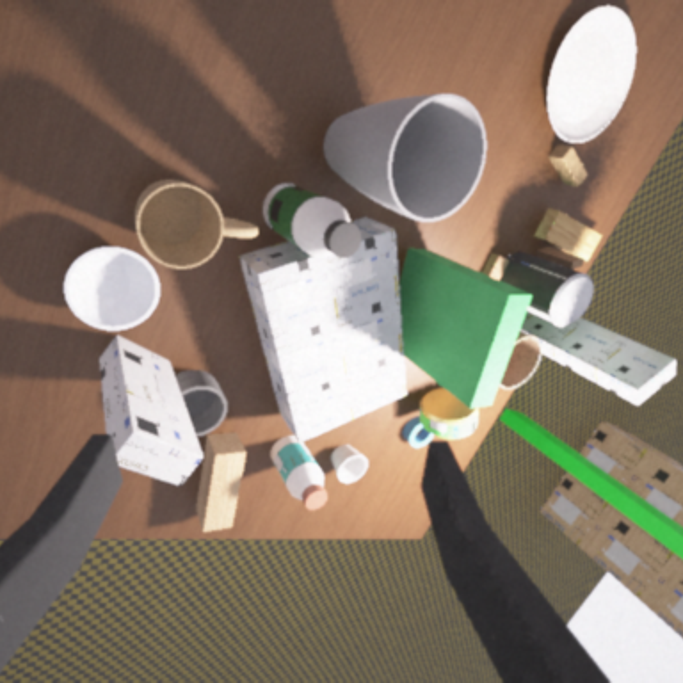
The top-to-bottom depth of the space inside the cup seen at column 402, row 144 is 0.151 metres.
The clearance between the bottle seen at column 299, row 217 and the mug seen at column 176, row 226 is 0.020 metres.
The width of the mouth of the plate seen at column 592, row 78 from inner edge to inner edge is 0.144 metres.
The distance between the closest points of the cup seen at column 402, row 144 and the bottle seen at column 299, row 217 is 0.025 metres.
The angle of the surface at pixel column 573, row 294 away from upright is 89 deg.
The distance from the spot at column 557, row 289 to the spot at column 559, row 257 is 0.100 metres.
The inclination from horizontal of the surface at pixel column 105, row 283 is 2 deg.
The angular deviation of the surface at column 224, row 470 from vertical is 90 deg.
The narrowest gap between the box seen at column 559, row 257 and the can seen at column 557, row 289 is 0.011 metres.
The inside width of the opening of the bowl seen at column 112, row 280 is 0.074 metres.
